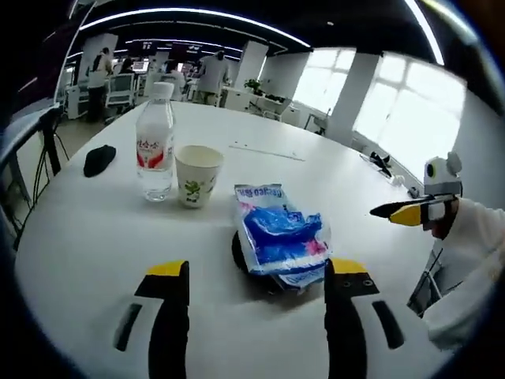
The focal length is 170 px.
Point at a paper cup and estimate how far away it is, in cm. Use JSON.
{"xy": [196, 176], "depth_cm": 21.3}
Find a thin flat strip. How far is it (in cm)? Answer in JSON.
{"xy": [267, 150], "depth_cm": 55.2}
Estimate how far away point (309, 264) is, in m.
0.186
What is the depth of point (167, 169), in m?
0.210
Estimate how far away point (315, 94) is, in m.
3.463
